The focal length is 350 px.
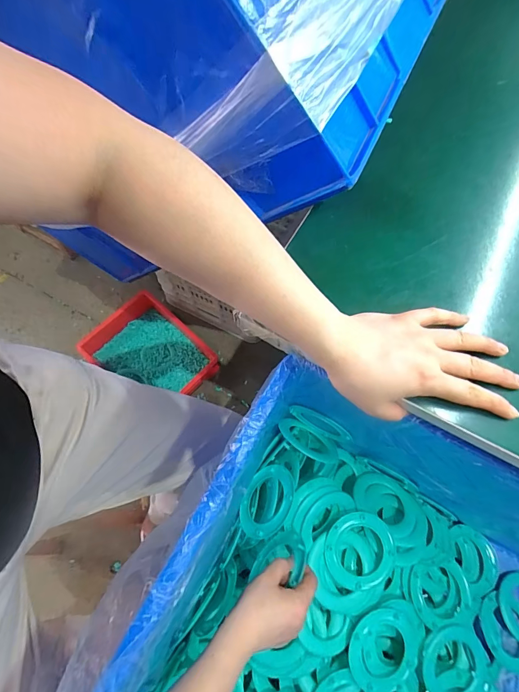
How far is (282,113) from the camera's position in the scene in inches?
12.01

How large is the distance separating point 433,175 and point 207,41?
0.277 m

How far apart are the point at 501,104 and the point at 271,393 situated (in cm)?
49.6

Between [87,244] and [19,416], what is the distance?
44.0 centimetres

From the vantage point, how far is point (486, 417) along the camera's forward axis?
0.304 m

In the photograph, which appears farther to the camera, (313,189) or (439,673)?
(439,673)

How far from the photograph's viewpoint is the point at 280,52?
280 mm

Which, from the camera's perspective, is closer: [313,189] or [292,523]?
[313,189]

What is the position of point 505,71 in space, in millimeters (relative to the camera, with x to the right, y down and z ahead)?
(346, -385, 482)

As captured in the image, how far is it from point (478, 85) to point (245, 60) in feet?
1.211

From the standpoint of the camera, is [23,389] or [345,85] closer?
[345,85]

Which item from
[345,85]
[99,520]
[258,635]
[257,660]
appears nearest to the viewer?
[345,85]

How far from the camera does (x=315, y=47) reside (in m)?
0.297

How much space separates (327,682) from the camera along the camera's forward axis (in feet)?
1.627

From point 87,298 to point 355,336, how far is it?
110.6 cm

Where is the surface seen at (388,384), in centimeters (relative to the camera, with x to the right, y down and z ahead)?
(10.4, 3.1, 28.0)

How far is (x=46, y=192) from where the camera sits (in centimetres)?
20.1

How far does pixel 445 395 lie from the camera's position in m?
0.290

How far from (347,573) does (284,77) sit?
2.027 feet

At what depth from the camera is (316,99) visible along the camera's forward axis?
1.015 feet

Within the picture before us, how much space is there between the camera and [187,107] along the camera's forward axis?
0.343m

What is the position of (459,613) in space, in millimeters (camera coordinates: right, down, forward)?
(314, 418, 543)

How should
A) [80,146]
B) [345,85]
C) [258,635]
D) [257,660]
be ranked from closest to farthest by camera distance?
[80,146] → [345,85] → [258,635] → [257,660]
